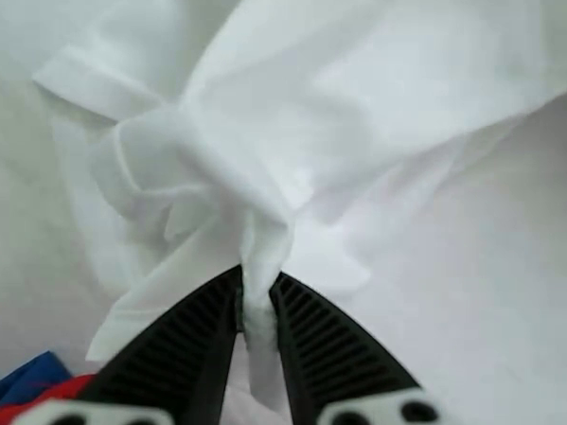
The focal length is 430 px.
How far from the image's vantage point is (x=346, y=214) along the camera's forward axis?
0.154 m

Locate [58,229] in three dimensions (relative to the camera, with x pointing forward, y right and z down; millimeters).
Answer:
(175, -92, 7)

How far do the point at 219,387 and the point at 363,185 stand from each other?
82 mm

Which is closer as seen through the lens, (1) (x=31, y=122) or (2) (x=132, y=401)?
(2) (x=132, y=401)

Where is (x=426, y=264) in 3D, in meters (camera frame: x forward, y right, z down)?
(0.156, 0.052, 0.019)

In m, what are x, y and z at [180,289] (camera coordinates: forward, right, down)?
(0.161, -0.039, 0.029)

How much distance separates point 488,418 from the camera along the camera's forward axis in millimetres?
168

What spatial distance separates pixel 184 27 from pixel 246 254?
0.081m

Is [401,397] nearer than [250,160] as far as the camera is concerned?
Yes

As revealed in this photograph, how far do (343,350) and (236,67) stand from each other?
0.095m

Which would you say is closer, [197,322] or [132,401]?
[132,401]

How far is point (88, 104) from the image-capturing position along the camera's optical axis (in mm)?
158

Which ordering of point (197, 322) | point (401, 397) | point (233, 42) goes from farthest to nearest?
point (233, 42)
point (197, 322)
point (401, 397)

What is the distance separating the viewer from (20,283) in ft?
0.606

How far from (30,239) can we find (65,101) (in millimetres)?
61

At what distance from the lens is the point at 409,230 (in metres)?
0.154

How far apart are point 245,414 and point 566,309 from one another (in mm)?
132

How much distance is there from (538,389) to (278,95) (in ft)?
0.478

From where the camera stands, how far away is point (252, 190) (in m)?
0.142

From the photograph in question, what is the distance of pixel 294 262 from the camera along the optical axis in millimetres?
153

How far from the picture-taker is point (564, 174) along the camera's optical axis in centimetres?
14.2

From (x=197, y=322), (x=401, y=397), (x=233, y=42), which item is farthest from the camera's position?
(x=233, y=42)

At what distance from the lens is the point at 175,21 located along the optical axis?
0.148 meters
